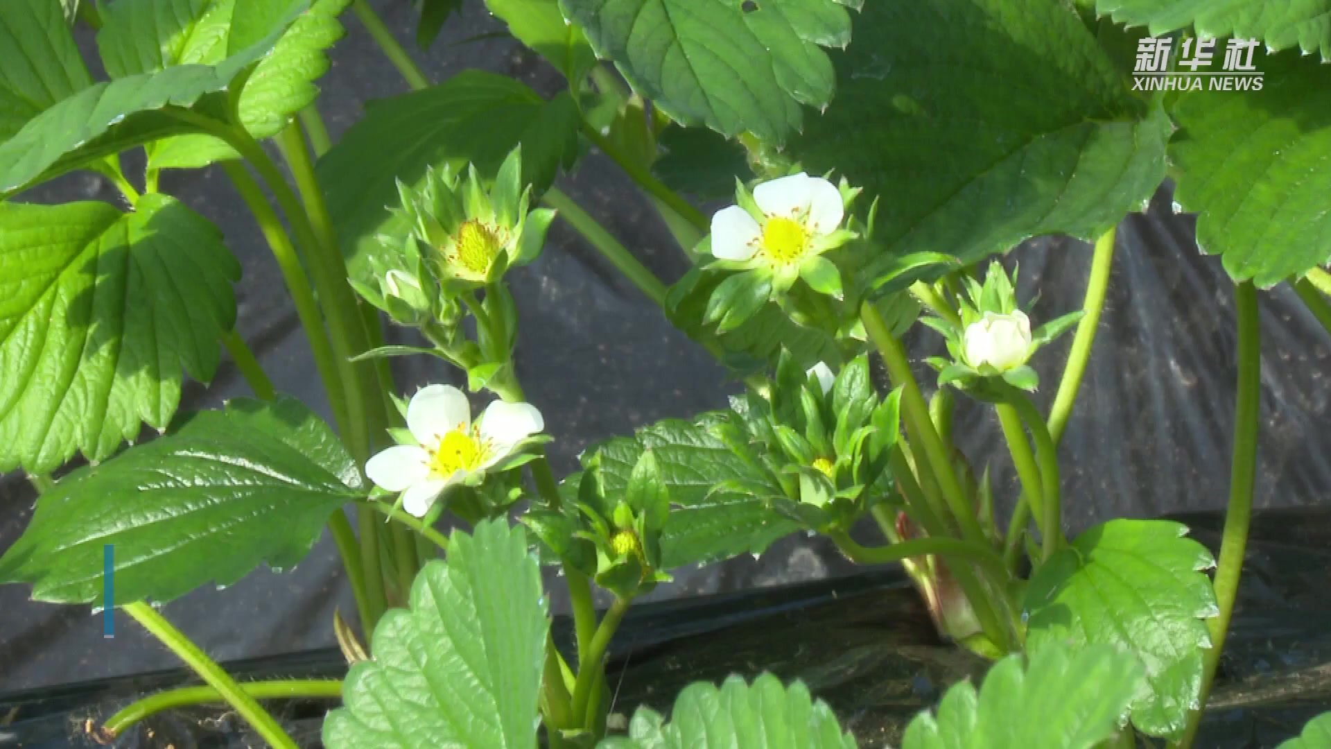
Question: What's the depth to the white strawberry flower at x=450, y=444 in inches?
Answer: 10.2 inches

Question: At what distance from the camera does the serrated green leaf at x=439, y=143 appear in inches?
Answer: 13.3 inches

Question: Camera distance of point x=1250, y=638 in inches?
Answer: 14.5 inches

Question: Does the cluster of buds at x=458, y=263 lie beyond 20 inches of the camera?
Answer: no

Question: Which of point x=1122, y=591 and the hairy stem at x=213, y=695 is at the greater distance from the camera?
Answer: the hairy stem at x=213, y=695

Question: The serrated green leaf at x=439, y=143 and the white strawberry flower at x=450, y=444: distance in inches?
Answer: 3.8 inches

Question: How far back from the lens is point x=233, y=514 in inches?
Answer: 11.8 inches

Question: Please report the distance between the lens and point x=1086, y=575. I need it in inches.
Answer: 11.3 inches

